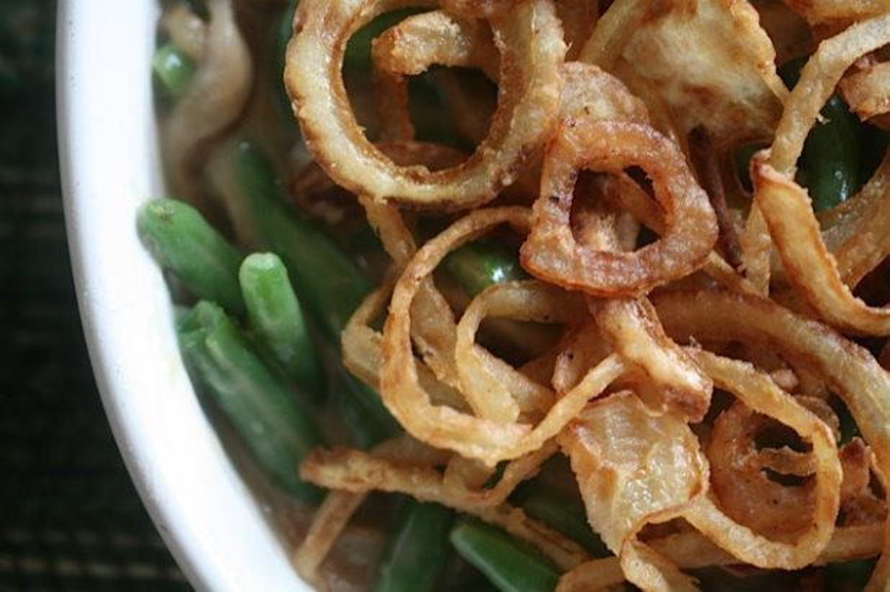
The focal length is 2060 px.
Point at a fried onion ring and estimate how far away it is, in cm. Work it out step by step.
Location: (447, 418)
Edges: (418, 251), (507, 458)
Size in pixels = √((507 - 418)² + (458 - 251)²) = 225 px
Actual size ≈ 3.2 cm
Depth = focal length · actual size / size in pixels = 2060 · 3.2 / 225 = 29.3 cm
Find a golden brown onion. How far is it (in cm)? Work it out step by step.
Location: (614, 265)
Edges: (535, 203), (716, 222)
Size in pixels = √((716 - 535)² + (222 - 203)²) = 182 px
Actual size ≈ 2.6 cm
Depth = focal length · actual size / size in pixels = 2060 · 2.6 / 182 = 29.4 cm
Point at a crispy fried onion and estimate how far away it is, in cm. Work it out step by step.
Location: (447, 491)
Edges: (308, 457), (585, 552)
Size in pixels = √((585 - 308)² + (552 - 457)²) = 293 px
Actual size ≈ 4.5 cm
Depth = focal length · actual size / size in pixels = 2060 · 4.5 / 293 = 31.6 cm
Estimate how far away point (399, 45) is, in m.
0.304
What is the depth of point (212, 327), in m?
0.316
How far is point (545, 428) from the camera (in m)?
0.292
